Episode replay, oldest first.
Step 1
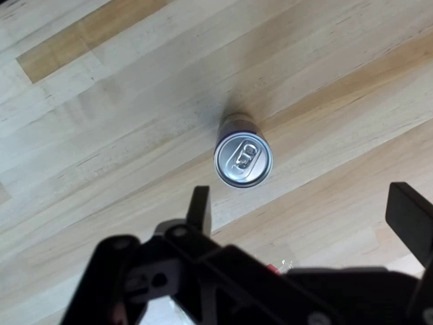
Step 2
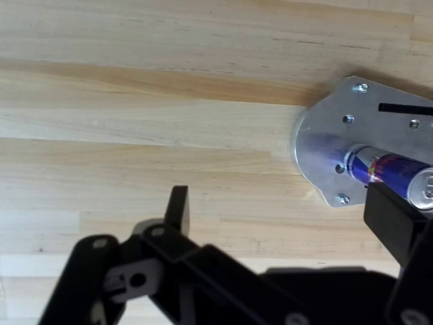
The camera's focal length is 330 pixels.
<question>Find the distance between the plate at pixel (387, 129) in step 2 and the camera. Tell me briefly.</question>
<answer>Maybe 470 mm.</answer>
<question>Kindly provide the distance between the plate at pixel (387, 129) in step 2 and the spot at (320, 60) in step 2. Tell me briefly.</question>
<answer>Around 136 mm.</answer>
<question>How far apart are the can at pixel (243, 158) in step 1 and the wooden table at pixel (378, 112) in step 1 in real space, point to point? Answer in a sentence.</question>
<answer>It's about 218 mm.</answer>
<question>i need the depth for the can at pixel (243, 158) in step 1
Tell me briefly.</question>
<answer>Close to 280 mm.</answer>
